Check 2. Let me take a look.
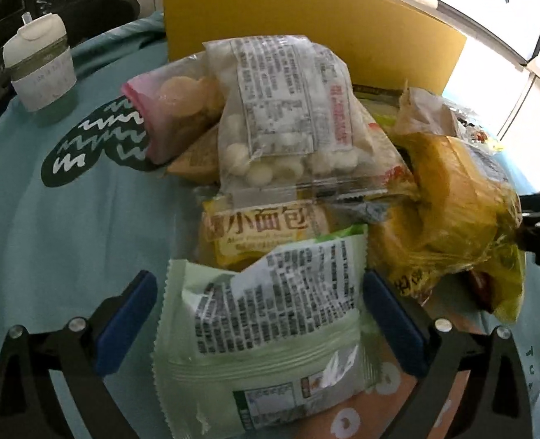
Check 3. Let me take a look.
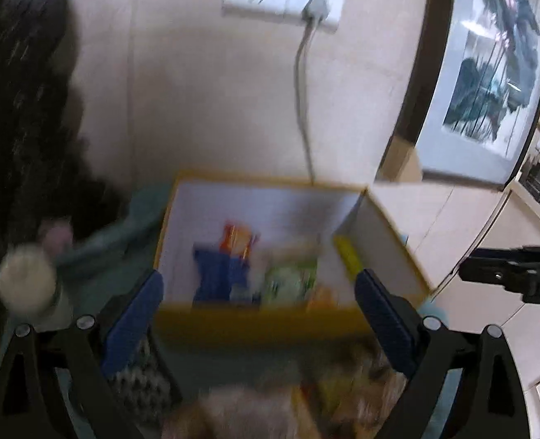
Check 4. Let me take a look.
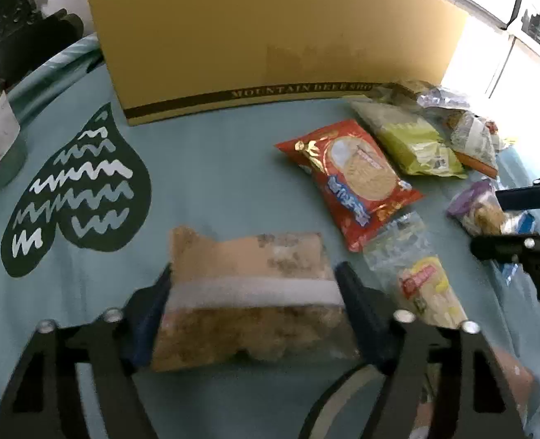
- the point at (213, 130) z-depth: 175 mm
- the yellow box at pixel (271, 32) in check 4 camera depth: 139 mm
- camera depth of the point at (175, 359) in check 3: 262 mm
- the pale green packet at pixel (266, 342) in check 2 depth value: 81 mm
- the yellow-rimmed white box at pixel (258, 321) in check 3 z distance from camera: 227 mm
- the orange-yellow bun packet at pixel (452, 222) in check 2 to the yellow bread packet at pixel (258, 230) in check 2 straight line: 89 mm
